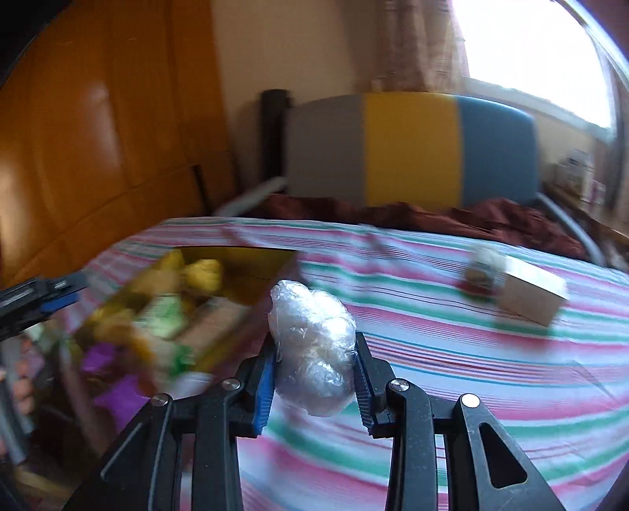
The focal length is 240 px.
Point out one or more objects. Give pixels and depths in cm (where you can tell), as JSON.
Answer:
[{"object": "gold box", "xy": [243, 260], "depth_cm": 34.1}, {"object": "small wooden box", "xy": [530, 296]}, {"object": "striped bedspread", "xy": [452, 354], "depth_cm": 20.0}, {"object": "maroon blanket", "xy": [452, 214]}, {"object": "little jar", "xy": [481, 271], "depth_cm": 25.8}]

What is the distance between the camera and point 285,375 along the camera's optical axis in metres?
0.100

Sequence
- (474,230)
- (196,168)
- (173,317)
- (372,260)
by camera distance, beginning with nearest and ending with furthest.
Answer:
1. (173,317)
2. (372,260)
3. (474,230)
4. (196,168)

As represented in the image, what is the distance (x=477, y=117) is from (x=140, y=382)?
1132 mm

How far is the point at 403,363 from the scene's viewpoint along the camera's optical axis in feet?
0.664

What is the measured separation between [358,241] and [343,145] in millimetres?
651

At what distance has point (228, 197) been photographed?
4.464 feet

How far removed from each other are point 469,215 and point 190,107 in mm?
1346

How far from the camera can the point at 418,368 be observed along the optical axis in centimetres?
19.4

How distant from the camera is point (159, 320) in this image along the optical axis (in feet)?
0.842

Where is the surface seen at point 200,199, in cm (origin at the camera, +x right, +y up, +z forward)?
(-60.9, 41.3, 116.4)

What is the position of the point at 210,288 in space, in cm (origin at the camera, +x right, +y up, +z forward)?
(-14.0, -1.8, 31.2)

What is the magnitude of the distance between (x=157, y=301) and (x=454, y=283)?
1.326 ft

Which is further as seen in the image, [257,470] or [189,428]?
[257,470]

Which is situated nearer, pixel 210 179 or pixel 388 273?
pixel 388 273

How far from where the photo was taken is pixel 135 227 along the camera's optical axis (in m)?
0.826

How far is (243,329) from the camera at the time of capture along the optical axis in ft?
0.624

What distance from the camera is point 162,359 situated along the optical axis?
0.184m
